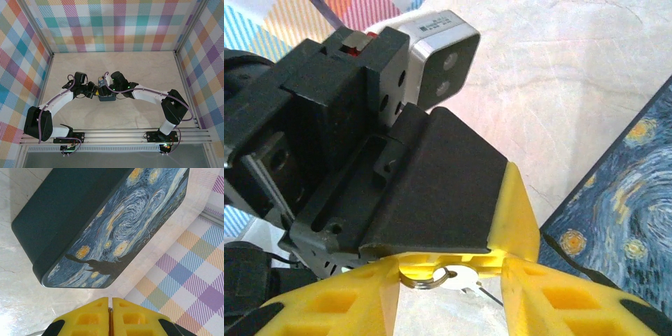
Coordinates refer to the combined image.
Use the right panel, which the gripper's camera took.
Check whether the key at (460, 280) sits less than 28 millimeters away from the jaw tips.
yes
